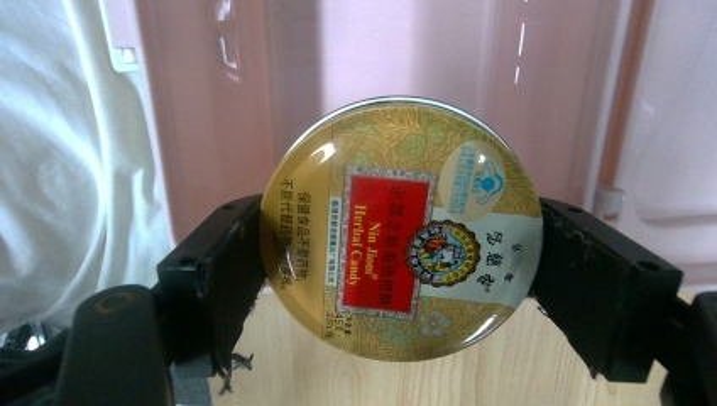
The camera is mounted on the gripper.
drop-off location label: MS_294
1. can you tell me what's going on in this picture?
a gripper is holding a round gold tin of nin jiom herbal candy by its sides. behind it there's a pink plastic surface and a light wood-look surface, with some white fabric off to the left.
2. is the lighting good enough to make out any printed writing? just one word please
yes
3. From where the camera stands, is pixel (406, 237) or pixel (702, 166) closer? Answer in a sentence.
Pretty sure it's pixel (406, 237).
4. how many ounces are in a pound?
there are 16 ounces in a pound.
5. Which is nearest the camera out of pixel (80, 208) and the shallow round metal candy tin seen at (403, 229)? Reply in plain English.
The shallow round metal candy tin seen at (403, 229), by the look of it.
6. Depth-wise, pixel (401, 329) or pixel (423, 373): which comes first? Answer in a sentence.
Pixel (401, 329) is nearer the lens.
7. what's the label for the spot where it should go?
it's MS_294
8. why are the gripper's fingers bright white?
they aren't white, they're black.
